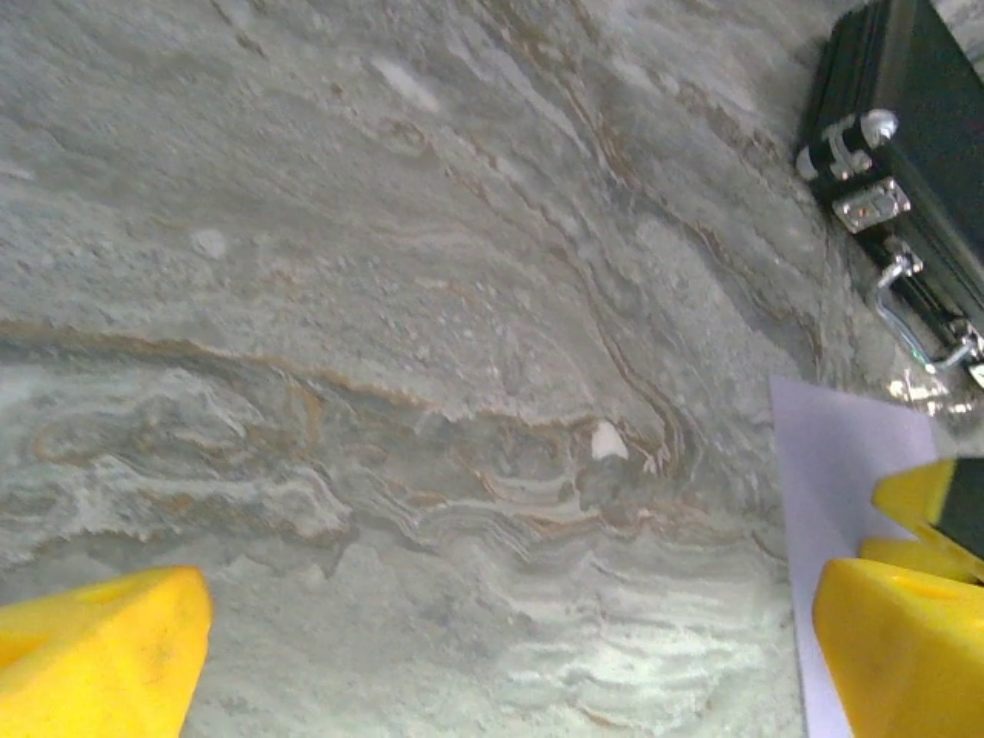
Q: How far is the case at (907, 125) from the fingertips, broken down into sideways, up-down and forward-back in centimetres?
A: right by 25.8; up by 4.8; forward by 34.9
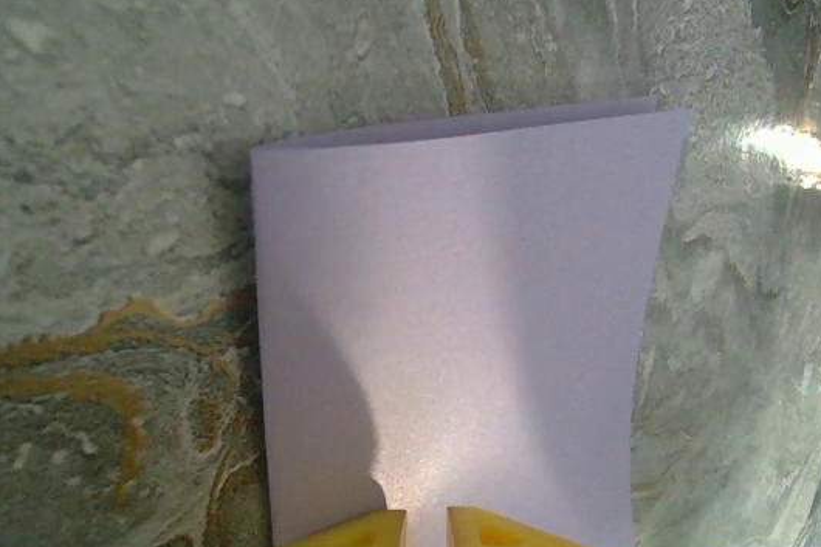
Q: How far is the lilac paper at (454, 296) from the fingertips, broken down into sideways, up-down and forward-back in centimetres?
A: right by 0.4; up by 3.4; forward by 1.5
